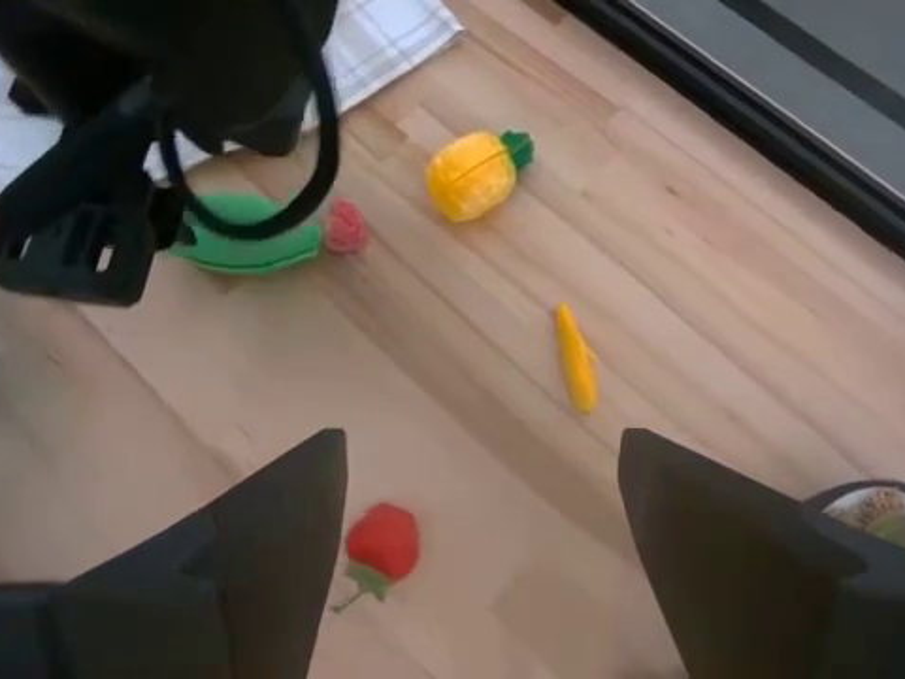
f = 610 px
Input: Scanning this photo from top to bottom, which of the small red toy strawberry near (383, 536) or the yellow fruit near (474, 166) do you reach last?
Output: the small red toy strawberry
Input: Sweeping a ruler's edge top-to-bottom across the picture, which object does it meet first, the yellow fruit near (474, 166) or the small red toy strawberry near (383, 536)?
Output: the yellow fruit
